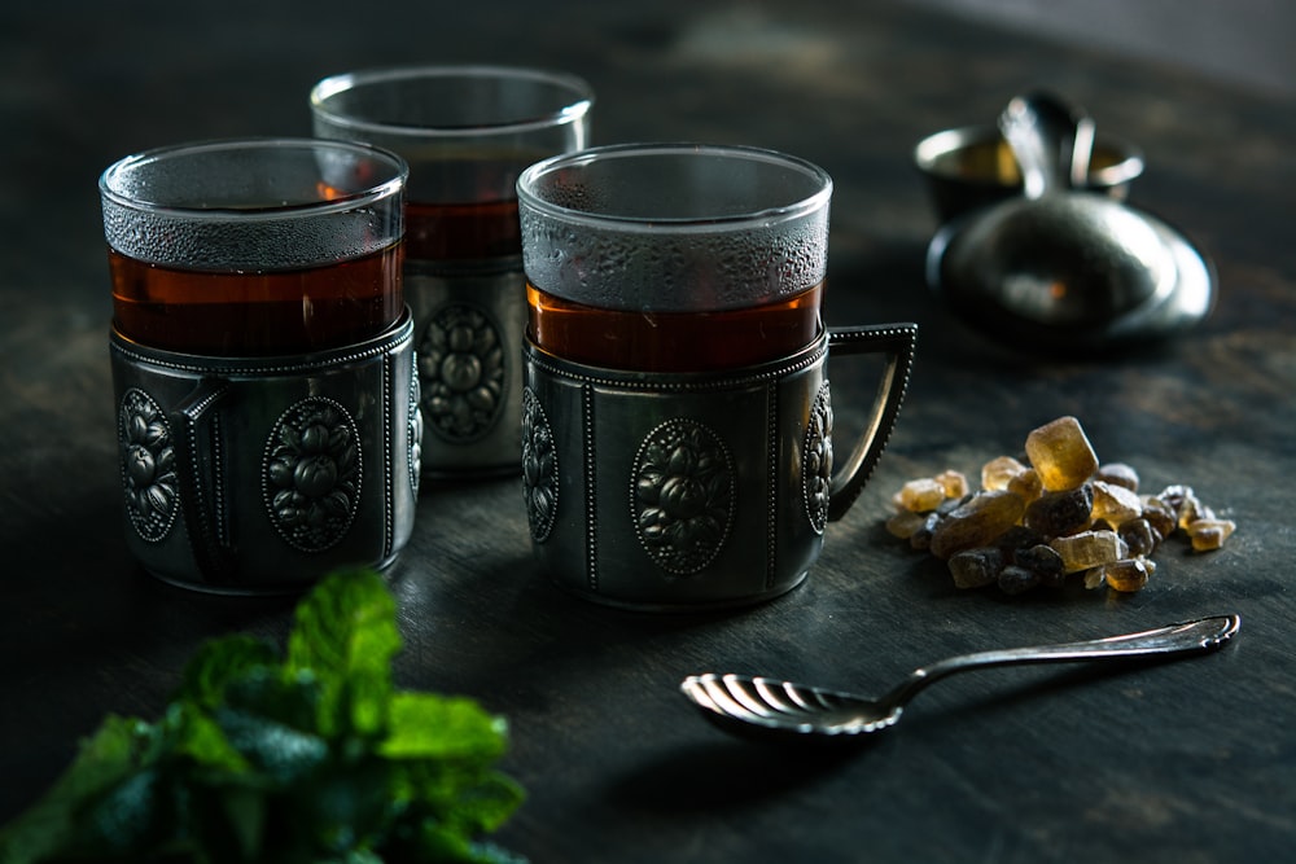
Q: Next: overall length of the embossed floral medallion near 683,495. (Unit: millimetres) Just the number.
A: 36
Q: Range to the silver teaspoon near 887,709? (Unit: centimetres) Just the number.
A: 56.8
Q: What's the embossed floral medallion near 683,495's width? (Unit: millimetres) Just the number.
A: 24
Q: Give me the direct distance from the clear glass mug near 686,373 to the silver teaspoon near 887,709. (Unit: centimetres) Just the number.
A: 9.0
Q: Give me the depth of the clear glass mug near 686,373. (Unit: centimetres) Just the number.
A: 59.3
